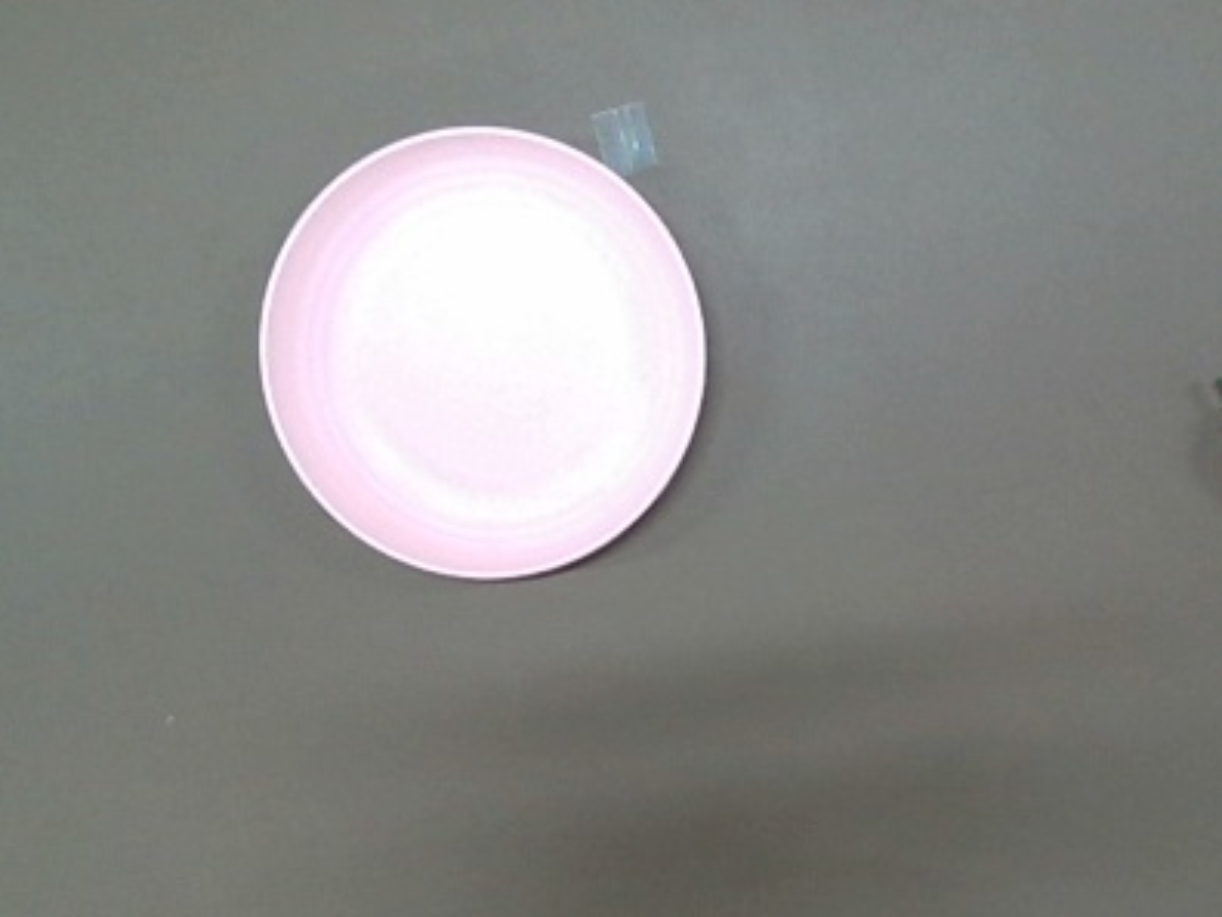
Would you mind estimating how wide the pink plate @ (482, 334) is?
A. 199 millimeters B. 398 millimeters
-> A.
